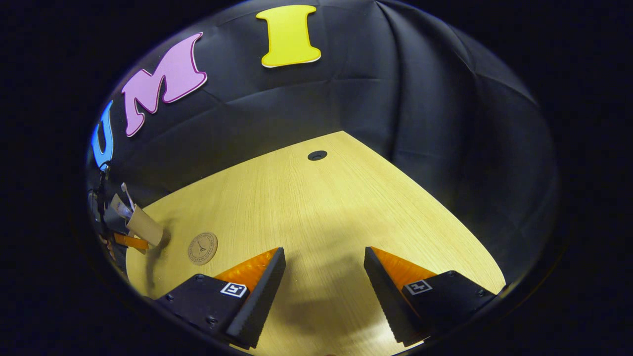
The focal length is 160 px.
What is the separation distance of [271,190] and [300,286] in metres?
0.223

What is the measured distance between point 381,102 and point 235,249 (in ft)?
1.911

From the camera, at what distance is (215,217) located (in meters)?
0.280

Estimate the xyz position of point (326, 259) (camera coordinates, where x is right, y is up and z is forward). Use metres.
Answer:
(0.011, -0.108, 0.178)

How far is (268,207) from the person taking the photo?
27.9 centimetres

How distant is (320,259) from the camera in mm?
180

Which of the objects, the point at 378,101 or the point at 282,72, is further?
the point at 378,101

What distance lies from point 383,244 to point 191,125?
0.553 m

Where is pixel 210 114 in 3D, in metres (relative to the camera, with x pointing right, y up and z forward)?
(-0.300, 0.219, 0.338)

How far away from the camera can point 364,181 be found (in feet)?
0.944

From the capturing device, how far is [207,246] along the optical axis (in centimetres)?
21.8

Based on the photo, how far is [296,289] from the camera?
148 millimetres

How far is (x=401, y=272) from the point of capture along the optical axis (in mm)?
87

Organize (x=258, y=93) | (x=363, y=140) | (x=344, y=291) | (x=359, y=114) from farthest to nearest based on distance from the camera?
(x=363, y=140) > (x=359, y=114) > (x=258, y=93) > (x=344, y=291)

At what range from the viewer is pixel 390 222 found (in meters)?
0.201

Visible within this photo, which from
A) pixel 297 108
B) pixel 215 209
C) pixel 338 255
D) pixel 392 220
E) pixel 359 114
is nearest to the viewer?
pixel 338 255

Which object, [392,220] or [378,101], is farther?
[378,101]

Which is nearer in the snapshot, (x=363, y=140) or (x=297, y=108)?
(x=297, y=108)

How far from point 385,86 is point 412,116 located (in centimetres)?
14.4

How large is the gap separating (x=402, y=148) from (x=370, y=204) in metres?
0.343

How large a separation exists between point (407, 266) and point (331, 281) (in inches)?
3.85

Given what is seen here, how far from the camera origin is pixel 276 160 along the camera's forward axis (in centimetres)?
43.0

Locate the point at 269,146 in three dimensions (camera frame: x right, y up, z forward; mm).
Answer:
(-153, 132, 483)
